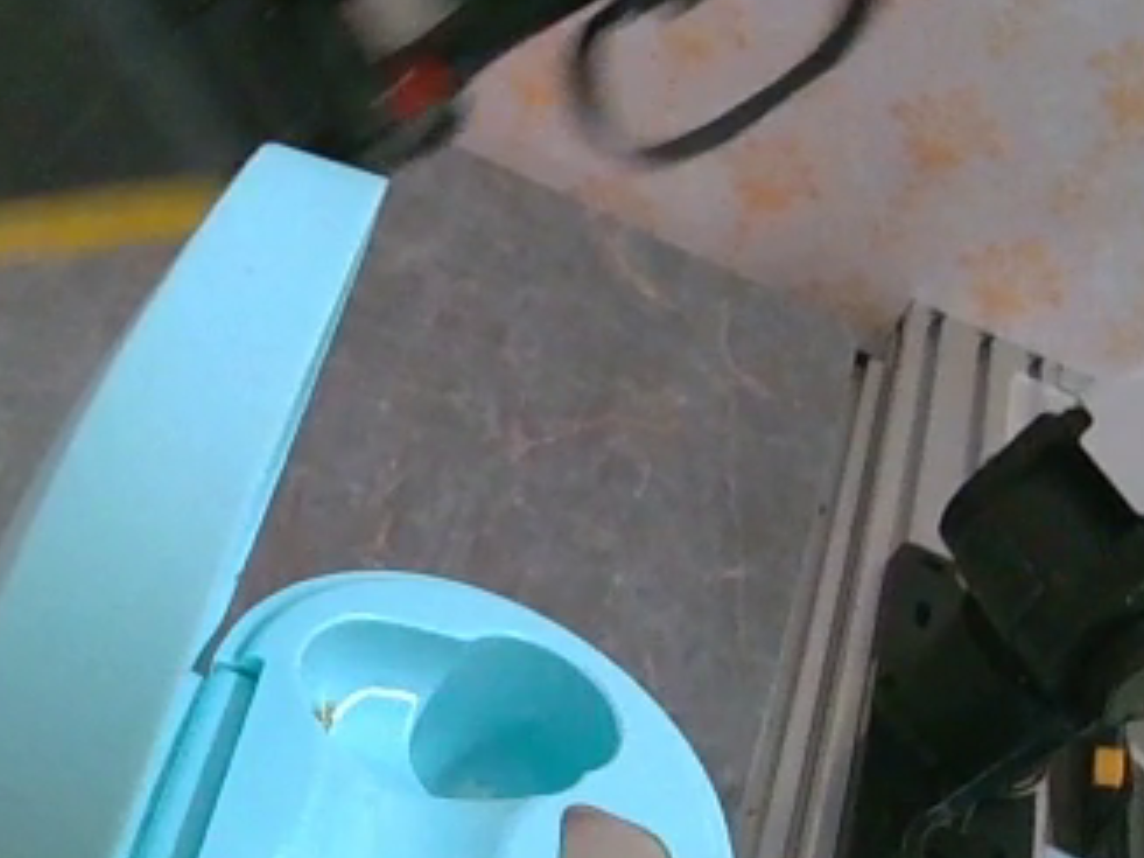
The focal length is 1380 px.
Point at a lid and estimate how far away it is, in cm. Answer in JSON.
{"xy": [106, 590], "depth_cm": 6.1}
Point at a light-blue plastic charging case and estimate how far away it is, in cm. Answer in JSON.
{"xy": [155, 758], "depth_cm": 6.3}
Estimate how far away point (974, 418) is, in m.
0.71
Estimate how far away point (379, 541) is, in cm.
54.3
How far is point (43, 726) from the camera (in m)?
0.06
